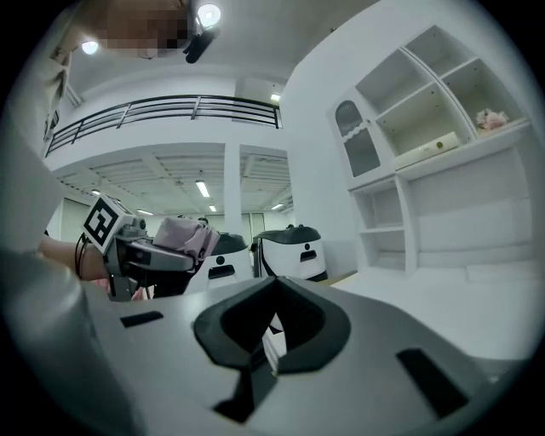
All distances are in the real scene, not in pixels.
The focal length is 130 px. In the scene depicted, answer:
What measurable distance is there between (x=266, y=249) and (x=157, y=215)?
5.278m

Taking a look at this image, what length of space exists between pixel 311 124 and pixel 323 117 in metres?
0.223

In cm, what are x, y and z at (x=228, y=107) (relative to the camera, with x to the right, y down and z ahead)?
(-84.9, -194.9, 185.5)

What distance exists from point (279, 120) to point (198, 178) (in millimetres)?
2220

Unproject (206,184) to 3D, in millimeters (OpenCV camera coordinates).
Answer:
(-1807, -806, 3087)

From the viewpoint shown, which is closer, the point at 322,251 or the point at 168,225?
the point at 168,225

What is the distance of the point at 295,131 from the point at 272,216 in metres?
3.440

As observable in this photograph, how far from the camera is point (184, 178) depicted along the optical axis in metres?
2.607

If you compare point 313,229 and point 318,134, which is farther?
point 318,134

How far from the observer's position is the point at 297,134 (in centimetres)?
163.2

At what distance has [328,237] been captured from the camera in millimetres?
1221

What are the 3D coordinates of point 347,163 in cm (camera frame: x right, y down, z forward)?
(43.6, -31.4, 68.5)

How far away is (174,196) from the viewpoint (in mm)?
3379

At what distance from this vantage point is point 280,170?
2.956m

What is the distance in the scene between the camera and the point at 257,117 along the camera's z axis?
2.058 metres

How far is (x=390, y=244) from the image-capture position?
65.0 centimetres

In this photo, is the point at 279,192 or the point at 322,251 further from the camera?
the point at 279,192

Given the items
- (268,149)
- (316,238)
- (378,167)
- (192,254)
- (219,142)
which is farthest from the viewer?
(268,149)

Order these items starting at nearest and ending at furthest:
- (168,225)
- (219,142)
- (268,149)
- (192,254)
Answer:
(168,225) < (192,254) < (219,142) < (268,149)

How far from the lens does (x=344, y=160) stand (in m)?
0.707

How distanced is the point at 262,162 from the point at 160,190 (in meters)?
2.967

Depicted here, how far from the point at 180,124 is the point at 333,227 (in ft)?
7.780

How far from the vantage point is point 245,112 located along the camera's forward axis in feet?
6.353
